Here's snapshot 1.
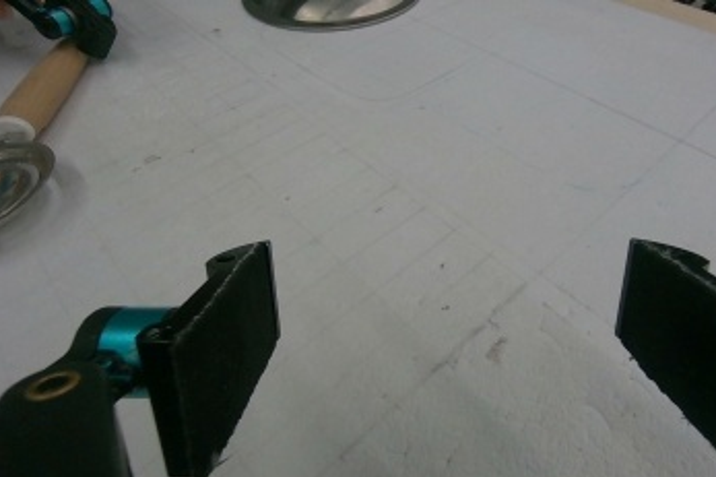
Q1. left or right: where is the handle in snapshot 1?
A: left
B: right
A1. A

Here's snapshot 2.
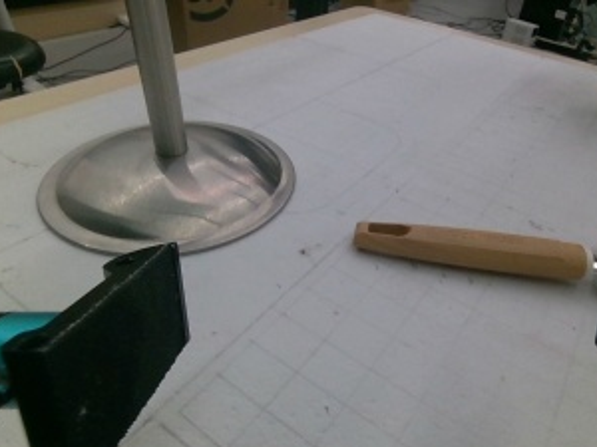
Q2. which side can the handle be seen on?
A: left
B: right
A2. B

